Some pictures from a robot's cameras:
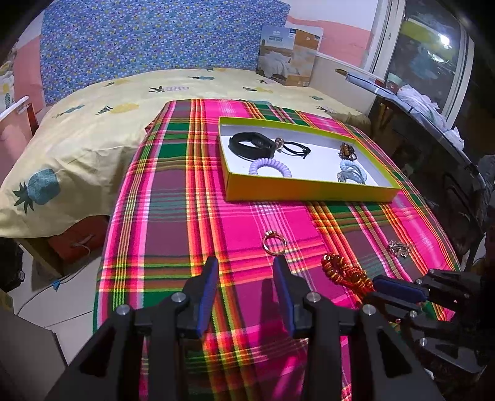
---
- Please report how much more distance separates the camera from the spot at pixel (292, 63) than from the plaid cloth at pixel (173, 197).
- 902mm
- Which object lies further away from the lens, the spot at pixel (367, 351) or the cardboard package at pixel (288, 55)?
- The cardboard package at pixel (288, 55)
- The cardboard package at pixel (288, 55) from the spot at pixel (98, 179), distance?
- 1448mm
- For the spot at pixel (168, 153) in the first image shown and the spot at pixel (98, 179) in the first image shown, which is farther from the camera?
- The spot at pixel (98, 179) in the first image shown
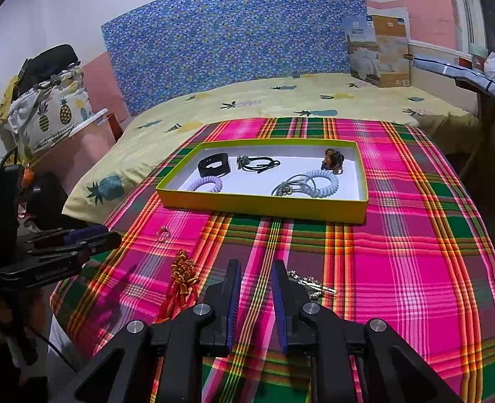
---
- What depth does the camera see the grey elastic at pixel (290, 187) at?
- 281mm
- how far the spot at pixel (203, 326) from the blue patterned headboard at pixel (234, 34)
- 1606mm
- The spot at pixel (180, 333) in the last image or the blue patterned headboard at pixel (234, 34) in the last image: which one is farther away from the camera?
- The blue patterned headboard at pixel (234, 34) in the last image
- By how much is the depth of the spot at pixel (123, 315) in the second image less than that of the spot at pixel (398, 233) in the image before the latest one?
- 30mm
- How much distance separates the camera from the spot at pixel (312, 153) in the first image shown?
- 291mm
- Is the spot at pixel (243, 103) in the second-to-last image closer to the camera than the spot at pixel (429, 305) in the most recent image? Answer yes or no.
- No
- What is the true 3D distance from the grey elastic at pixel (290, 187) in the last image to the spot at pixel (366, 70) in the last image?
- 1456mm
